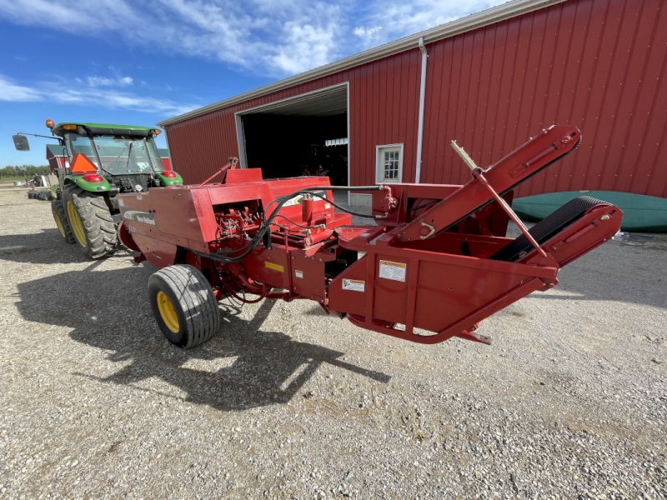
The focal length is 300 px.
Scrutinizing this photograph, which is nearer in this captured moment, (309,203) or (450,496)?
(450,496)

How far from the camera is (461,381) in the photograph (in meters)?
2.24

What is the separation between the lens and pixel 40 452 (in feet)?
5.68

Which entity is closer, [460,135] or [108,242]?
[108,242]

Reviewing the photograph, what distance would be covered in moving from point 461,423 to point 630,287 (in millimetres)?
3511

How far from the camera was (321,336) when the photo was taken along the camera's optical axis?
9.48 ft

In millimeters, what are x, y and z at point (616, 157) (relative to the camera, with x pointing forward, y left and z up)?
(6078, -5685, 1867)

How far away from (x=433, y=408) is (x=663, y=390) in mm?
1643

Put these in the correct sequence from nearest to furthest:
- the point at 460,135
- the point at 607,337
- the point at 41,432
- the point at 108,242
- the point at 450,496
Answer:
the point at 450,496 → the point at 41,432 → the point at 607,337 → the point at 108,242 → the point at 460,135

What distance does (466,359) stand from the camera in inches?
97.7

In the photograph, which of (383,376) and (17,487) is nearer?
(17,487)

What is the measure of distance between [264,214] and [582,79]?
736 centimetres

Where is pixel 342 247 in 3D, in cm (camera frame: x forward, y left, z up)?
(215, -6, 2)

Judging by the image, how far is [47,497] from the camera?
149 centimetres

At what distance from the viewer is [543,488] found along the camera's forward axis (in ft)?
4.93

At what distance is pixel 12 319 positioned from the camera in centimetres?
324

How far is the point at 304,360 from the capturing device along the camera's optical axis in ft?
8.29

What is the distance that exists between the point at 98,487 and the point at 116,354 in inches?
52.3

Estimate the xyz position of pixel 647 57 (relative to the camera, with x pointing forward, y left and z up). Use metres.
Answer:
(5.55, -5.76, 3.53)

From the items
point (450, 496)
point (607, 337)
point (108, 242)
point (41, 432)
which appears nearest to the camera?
point (450, 496)

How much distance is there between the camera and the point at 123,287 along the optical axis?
4066mm

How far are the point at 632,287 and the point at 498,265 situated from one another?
359cm

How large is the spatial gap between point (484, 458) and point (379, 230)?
1.45 m
